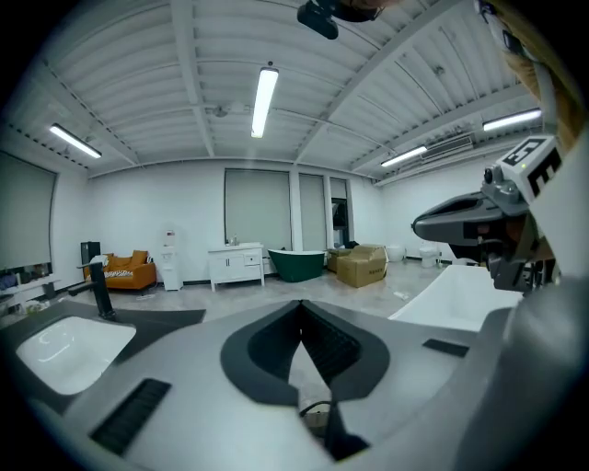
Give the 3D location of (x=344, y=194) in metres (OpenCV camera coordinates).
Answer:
(1.438, -1.220, 4.031)

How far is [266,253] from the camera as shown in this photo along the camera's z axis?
316.8 cm

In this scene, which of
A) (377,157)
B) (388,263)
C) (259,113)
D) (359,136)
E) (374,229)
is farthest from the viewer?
(374,229)

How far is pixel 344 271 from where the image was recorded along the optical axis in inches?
97.07

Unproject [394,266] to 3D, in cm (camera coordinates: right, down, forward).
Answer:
(249.5, 82.3, 311.9)

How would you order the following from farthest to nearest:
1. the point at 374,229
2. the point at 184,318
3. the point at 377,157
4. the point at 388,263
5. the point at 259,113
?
the point at 374,229
the point at 388,263
the point at 377,157
the point at 259,113
the point at 184,318

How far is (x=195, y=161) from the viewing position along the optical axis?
2510mm

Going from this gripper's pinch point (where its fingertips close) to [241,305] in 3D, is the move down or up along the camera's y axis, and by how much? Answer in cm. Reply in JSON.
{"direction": "down", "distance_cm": 96.7}

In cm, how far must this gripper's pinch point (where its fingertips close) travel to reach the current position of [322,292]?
228.1

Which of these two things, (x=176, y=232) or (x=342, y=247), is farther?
(x=342, y=247)

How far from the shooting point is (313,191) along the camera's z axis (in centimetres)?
361.7

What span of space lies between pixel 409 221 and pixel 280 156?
159.81 inches

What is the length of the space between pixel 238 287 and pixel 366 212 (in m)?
4.08

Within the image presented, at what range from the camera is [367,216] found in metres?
4.12

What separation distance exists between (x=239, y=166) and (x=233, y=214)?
3.724ft

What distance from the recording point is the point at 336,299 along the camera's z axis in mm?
1873

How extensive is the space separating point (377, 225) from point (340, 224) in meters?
1.38

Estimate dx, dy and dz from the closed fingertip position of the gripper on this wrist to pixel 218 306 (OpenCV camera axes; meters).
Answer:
(-1.139, 0.988, 1.602)

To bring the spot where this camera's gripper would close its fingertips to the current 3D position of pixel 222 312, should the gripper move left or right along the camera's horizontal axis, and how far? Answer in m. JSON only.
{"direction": "left", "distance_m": 1.003}

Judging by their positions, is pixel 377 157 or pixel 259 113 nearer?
pixel 259 113

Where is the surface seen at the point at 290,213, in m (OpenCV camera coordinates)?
(-0.173, -0.508, 3.389)

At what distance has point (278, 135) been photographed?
234.9cm

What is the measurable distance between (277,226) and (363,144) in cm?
276.9

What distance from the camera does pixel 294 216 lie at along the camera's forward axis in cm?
334.5

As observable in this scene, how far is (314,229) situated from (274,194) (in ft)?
4.41

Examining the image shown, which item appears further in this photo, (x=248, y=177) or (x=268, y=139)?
(x=248, y=177)

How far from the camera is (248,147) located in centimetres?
263.0
